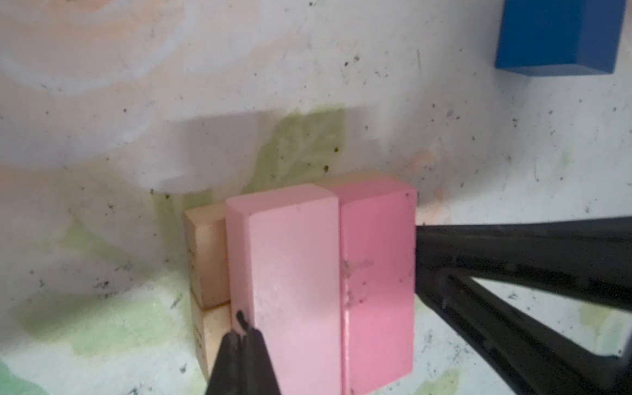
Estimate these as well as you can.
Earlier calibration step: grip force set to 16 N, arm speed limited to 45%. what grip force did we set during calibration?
The grip force was set to 16 N.

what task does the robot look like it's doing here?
Stacking or arranging blocks

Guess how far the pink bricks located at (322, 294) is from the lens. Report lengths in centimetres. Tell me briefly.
The pink bricks located at (322, 294) sits about 11.0 cm away.

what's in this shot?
Dark gripper fingers are around two pink blocks sitting on plain wood-coloured blocks, with a blue block off to the upper right on a pale patterned surface.

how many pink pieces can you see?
There are two pink pieces.

